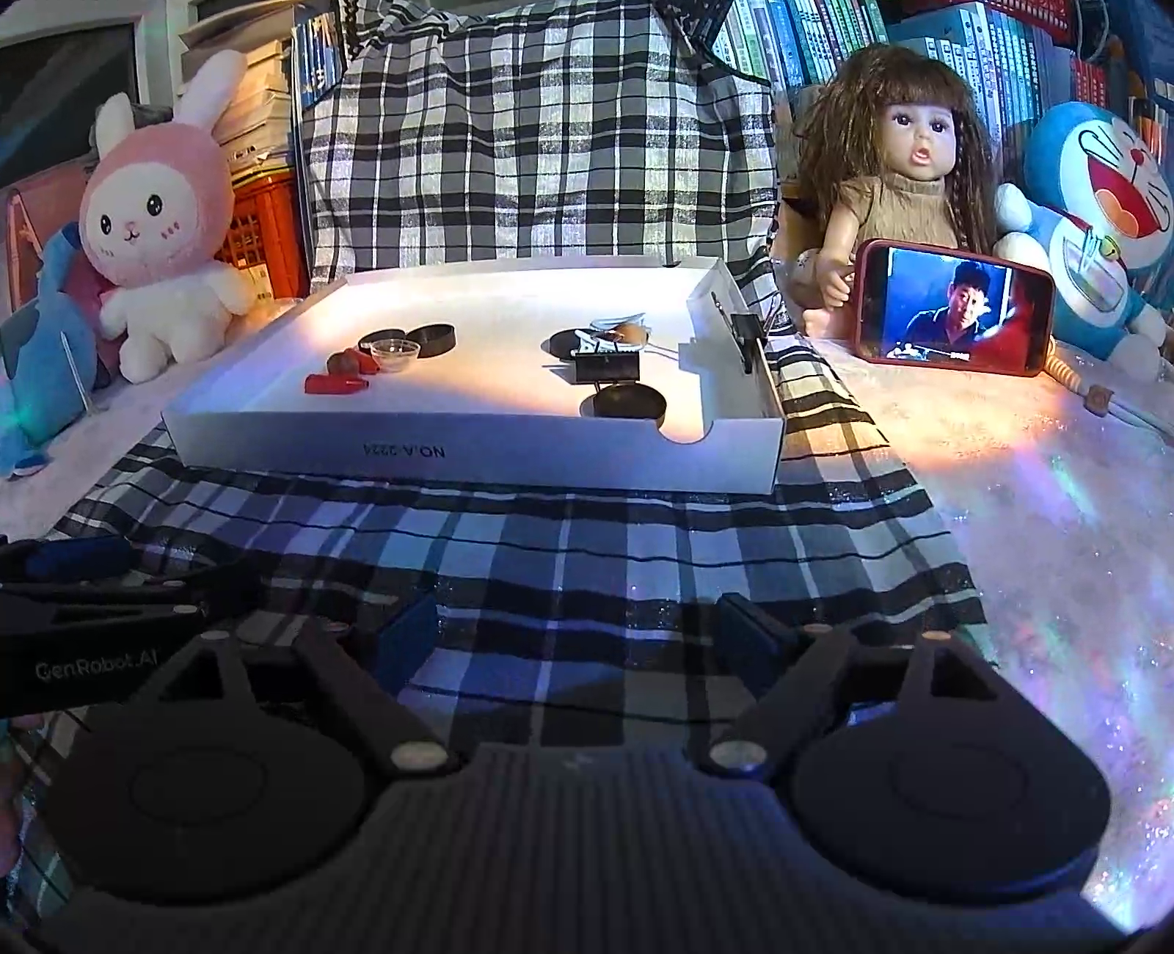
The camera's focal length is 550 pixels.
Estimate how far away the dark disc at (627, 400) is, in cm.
27.5
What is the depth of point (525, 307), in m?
0.379
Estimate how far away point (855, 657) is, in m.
0.077
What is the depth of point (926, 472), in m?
0.217
